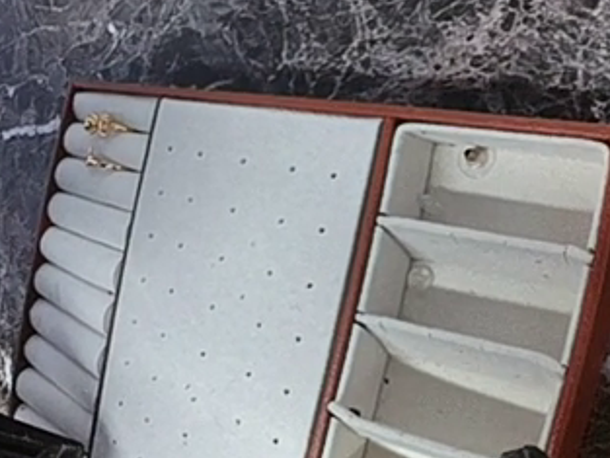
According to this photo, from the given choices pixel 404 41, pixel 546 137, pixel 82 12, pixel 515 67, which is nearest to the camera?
pixel 546 137

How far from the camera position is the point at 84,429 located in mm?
228

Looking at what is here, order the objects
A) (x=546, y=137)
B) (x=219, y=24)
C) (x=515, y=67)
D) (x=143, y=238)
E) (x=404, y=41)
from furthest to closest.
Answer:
1. (x=219, y=24)
2. (x=143, y=238)
3. (x=404, y=41)
4. (x=515, y=67)
5. (x=546, y=137)

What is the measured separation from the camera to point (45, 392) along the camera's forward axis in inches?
9.73

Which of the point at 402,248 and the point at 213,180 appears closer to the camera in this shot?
the point at 402,248

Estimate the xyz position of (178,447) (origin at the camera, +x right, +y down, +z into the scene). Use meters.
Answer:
(-0.038, 0.067, 0.196)

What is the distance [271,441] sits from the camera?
0.174 metres

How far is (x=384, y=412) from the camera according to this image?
0.175 meters

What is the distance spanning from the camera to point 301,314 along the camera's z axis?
0.174 m

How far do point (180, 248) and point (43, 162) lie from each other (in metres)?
0.138

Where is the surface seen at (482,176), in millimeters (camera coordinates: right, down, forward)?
(45, -13, 166)

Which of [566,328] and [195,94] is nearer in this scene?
[566,328]

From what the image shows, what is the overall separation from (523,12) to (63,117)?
0.599 feet

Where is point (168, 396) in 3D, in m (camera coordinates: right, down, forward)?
(-0.042, 0.053, 0.201)

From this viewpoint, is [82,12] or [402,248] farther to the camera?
[82,12]

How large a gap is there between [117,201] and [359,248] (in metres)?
0.104

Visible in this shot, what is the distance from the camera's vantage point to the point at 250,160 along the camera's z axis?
191 millimetres

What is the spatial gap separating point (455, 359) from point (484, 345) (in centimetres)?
1.5

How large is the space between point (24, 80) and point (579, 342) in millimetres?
305

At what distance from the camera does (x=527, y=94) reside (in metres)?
0.165

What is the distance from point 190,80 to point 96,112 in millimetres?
38

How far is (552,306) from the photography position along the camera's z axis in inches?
5.96

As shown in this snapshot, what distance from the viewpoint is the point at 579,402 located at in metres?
0.132
